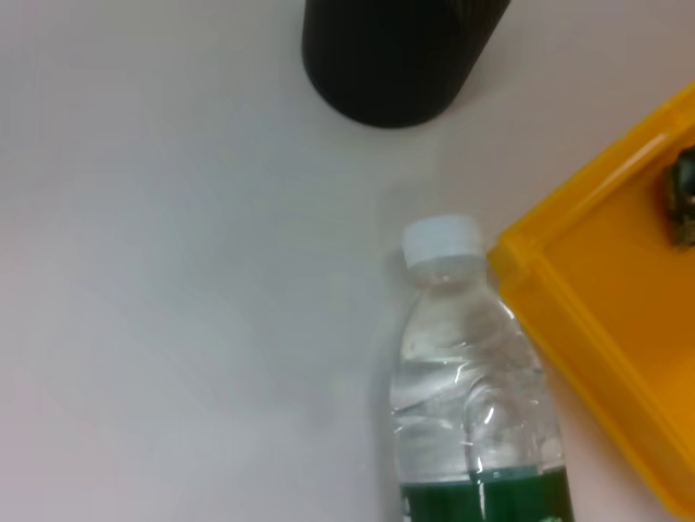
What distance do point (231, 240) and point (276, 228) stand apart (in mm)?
19

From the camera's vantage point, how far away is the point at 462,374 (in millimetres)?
236

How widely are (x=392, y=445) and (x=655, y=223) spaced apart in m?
0.158

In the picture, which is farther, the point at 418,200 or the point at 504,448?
the point at 418,200

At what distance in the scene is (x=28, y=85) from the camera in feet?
0.919

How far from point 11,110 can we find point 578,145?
25.1cm

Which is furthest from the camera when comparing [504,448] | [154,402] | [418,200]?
[418,200]

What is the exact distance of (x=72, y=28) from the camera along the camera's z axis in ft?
0.950

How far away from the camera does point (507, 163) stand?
0.304m

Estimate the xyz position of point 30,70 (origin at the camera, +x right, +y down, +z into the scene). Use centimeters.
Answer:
(-13.7, -8.2, 28.2)

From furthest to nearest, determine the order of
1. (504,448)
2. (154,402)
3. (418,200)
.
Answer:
(418,200) → (154,402) → (504,448)

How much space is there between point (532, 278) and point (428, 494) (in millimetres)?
83

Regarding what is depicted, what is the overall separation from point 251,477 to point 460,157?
165 millimetres

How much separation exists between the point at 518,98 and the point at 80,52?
0.650ft

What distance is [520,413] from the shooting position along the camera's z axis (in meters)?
0.232

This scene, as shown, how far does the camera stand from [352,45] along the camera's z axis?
252 mm

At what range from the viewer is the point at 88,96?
0.283 m

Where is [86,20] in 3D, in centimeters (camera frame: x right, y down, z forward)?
(-11.8, -10.6, 29.2)

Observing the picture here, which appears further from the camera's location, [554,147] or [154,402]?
[554,147]

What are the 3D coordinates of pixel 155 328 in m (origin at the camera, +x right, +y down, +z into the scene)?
(-0.079, 0.026, 0.261)

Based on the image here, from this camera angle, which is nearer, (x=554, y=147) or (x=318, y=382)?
(x=318, y=382)

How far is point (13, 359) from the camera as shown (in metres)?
0.251

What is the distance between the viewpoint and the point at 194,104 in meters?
0.289
